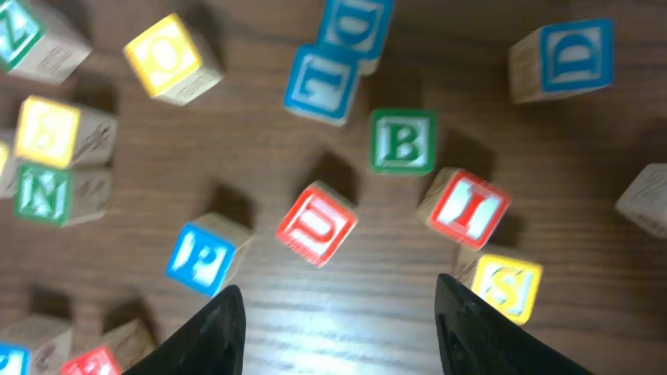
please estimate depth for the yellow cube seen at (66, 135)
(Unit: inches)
~6.8 inches.

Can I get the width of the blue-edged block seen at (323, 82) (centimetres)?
~3.2 centimetres.

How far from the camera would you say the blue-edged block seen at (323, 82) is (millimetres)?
~160 millimetres.

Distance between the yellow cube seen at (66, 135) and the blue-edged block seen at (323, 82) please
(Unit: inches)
~5.3 inches.

